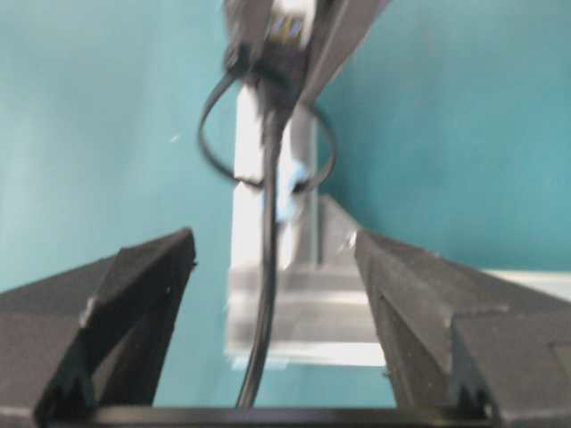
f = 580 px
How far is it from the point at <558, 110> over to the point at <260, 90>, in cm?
17.1 cm
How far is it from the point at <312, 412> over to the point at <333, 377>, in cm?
15.4 cm
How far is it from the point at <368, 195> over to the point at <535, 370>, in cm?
17.8 cm
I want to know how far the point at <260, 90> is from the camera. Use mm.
158 mm
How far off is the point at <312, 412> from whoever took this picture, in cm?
7.0 cm
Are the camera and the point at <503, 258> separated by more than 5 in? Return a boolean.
true
